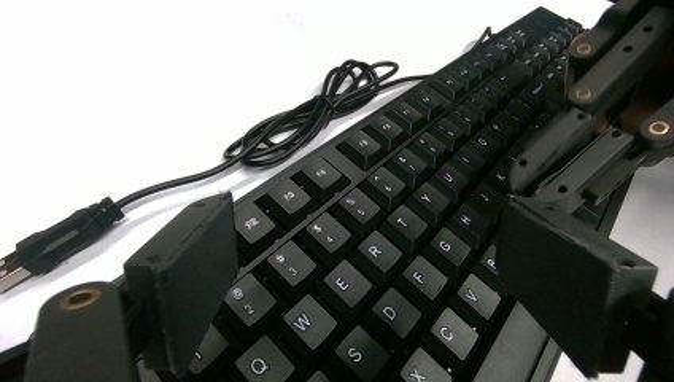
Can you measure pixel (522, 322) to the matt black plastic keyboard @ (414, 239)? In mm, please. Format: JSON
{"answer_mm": 50}
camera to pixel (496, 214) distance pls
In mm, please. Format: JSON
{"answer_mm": 157}
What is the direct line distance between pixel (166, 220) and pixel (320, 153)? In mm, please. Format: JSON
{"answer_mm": 74}
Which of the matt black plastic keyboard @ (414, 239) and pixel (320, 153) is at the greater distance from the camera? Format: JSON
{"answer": "pixel (320, 153)"}
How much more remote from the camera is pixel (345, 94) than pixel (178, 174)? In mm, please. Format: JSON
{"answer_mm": 38}
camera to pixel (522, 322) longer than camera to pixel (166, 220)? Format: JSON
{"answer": false}
